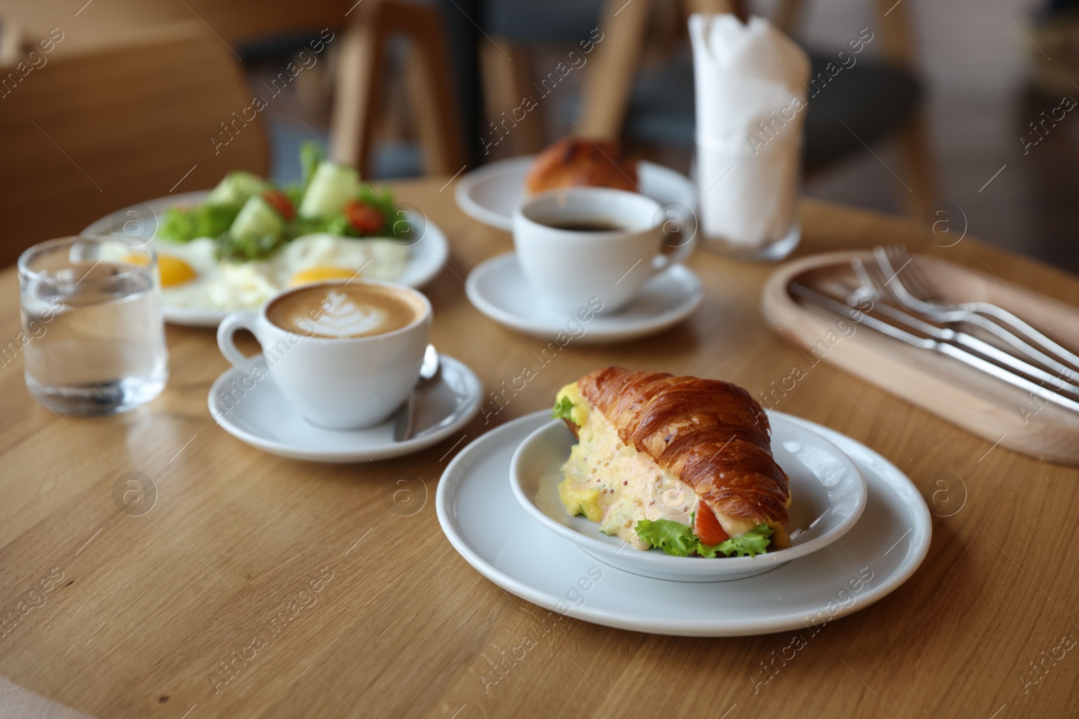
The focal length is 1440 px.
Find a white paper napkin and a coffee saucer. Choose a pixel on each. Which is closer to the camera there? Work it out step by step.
White paper napkin: at (748, 126), depth: about 100.5 cm
Coffee saucer: at (337, 445), depth: about 76.6 cm
Depths: 76.6 < 100.5
Answer: coffee saucer
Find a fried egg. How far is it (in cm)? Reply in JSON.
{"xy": [269, 274], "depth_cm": 98.6}
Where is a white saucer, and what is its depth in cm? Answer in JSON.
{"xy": [663, 600], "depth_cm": 64.4}
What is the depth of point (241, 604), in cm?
65.8
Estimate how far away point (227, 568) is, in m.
0.68
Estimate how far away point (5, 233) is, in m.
1.17
